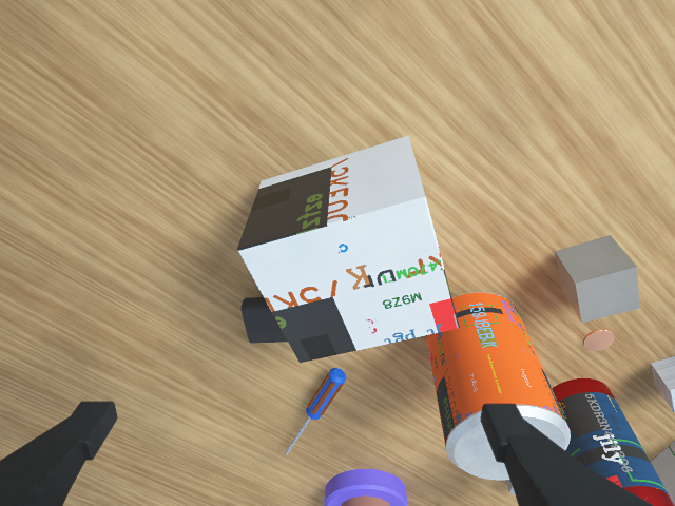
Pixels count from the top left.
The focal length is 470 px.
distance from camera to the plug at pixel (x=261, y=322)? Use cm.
36.0 cm
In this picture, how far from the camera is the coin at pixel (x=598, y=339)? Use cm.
37.8 cm
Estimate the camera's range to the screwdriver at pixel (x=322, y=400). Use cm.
40.8 cm
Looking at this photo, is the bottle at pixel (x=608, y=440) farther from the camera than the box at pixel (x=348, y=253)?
yes
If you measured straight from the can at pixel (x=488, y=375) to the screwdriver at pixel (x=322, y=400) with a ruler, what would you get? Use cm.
16.9 cm
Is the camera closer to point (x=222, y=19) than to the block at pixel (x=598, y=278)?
yes
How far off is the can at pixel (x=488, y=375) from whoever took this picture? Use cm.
28.7 cm
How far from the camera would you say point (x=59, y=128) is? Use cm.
29.1 cm
